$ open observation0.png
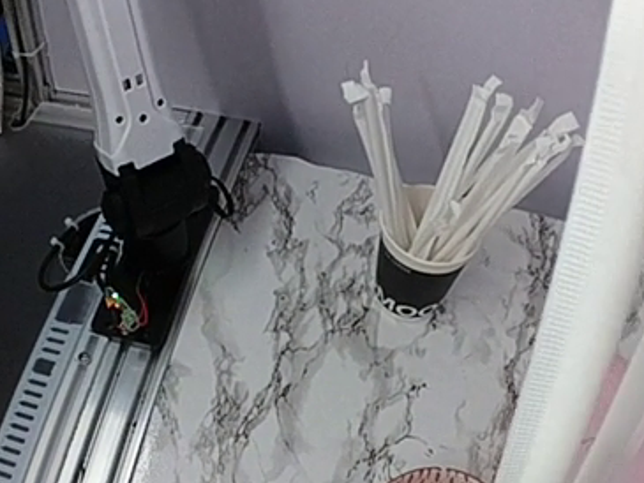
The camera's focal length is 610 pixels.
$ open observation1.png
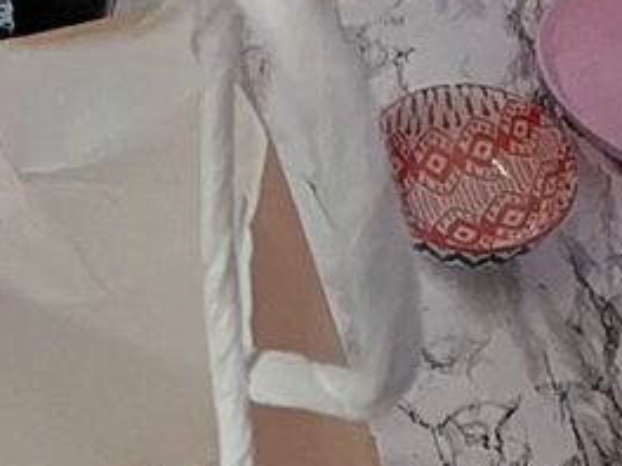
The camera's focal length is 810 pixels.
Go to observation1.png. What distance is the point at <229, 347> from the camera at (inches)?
2.9
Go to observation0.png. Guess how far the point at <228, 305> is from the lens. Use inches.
22.1
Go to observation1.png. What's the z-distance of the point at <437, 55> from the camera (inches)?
22.1
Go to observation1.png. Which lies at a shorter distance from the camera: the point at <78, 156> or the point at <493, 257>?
point at <78, 156>
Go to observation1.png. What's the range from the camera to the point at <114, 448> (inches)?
7.8
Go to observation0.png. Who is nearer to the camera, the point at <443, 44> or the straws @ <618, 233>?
straws @ <618, 233>
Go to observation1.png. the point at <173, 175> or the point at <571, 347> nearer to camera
point at <173, 175>
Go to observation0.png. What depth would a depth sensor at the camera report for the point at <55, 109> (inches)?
27.9
